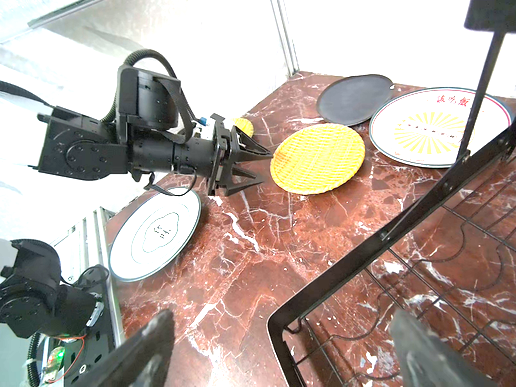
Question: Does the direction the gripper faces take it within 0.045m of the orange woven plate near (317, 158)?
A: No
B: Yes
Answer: A

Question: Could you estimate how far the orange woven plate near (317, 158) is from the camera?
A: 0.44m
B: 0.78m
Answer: A

